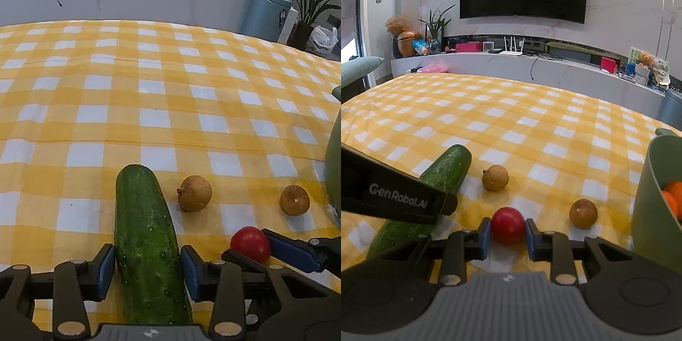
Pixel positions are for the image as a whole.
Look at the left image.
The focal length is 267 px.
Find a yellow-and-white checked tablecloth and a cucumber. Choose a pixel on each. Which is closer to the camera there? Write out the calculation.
Yellow-and-white checked tablecloth: pixel (84, 117), depth: about 24.9 cm
Cucumber: pixel (145, 246), depth: about 14.1 cm
Depths: 14.1 < 24.9
Closer: cucumber
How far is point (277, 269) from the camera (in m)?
0.095
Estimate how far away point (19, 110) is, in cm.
24.7
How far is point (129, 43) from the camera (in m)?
0.354
